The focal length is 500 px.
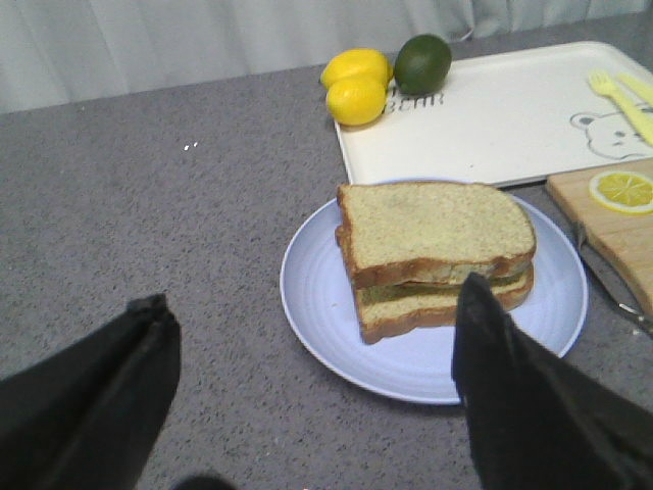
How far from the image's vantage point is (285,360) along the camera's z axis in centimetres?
37.4

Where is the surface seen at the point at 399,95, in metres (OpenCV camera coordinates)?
(0.092, -0.162, 0.641)

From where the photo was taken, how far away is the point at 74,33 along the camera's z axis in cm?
68.3

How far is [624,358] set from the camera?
0.343 m

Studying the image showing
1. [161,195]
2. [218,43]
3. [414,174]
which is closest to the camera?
[414,174]

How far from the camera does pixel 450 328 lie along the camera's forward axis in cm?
37.2

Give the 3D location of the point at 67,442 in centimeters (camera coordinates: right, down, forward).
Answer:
(-3.6, 3.1, 7.0)

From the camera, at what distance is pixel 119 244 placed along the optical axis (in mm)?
493

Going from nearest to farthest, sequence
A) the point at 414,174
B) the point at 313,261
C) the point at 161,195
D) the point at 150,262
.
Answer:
the point at 313,261 < the point at 150,262 < the point at 414,174 < the point at 161,195

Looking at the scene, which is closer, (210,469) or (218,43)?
(210,469)

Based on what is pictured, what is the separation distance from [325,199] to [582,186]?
0.773 feet

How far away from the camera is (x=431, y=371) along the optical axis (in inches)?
13.74

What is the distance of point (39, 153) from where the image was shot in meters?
0.646

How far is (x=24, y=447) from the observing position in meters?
0.063

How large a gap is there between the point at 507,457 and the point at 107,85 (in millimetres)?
776

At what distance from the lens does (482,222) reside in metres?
0.381

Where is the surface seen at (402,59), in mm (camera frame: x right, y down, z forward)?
(91, -197, 608)

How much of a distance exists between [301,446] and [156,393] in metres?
0.255

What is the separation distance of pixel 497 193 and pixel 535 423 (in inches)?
13.81

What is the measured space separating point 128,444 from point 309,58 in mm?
724

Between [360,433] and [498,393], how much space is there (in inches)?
10.06

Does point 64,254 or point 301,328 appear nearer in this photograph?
point 301,328

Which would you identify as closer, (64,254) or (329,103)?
(64,254)
